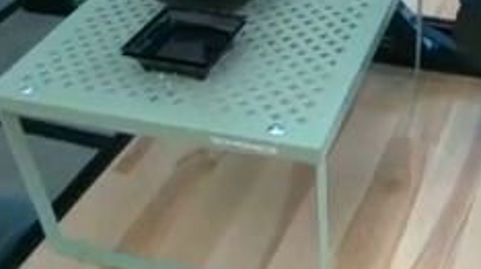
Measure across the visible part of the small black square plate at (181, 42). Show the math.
True span ≈ 6.4 cm
Opposite edges: (134, 35), (230, 48)
Span in the image = √((230 − 134)² + (48 − 35)²) = 97 px
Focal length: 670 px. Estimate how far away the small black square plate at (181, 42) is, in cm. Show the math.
Depth = focal length × true span / span in the image = 670 × 6.4 / 97 = 44.2 cm
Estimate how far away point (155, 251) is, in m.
0.530
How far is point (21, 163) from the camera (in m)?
0.478
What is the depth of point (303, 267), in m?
0.506
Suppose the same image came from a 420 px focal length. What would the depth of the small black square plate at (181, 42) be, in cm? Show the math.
Depth = focal length × true span / span in the image = 420 × 6.4 / 97 = 27.7 cm
